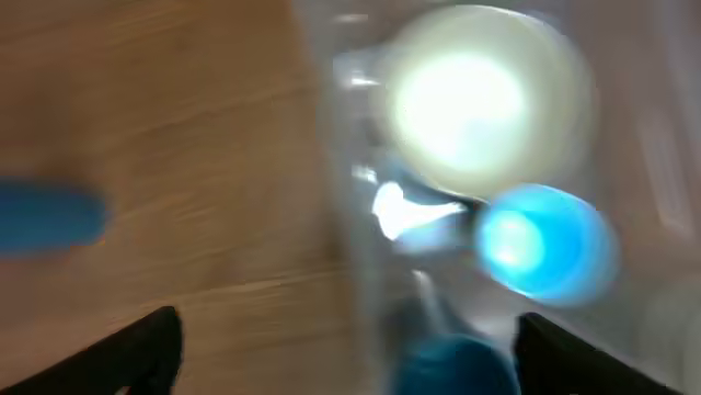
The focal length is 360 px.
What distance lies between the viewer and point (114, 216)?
43.8 centimetres

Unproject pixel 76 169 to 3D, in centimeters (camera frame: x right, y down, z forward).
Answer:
(-35.1, -3.7, 44.7)

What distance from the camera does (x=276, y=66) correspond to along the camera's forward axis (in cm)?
42.9

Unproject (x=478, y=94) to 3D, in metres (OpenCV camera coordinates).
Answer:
(0.130, -0.107, 0.367)

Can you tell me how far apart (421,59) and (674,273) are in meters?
0.35

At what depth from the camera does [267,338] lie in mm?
411

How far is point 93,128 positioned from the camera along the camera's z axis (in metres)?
0.45

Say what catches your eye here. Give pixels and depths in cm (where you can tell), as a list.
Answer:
- light blue cup [542,241]
- dark blue cup [455,368]
- bowl [471,100]: 36.8 cm

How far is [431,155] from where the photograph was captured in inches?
14.24

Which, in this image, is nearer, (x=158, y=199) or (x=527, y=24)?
(x=527, y=24)

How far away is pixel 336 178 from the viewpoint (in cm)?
41.5

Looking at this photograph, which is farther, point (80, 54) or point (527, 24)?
point (80, 54)

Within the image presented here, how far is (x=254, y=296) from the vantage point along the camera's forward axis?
416 millimetres

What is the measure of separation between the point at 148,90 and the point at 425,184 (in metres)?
0.36

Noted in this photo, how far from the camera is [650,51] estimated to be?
1.270ft

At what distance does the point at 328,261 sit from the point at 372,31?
274 mm

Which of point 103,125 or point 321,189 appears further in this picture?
point 103,125

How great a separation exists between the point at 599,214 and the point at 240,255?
0.41 meters
